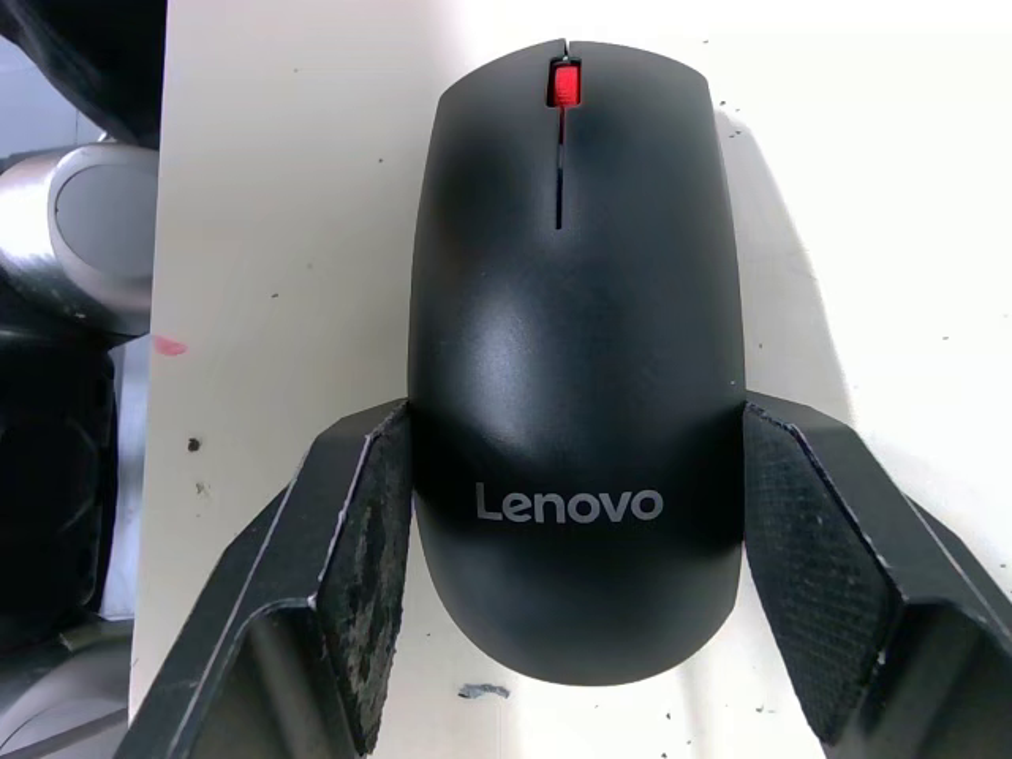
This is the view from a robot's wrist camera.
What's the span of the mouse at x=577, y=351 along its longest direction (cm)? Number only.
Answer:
10.1
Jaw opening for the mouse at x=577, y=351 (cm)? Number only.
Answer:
5.2
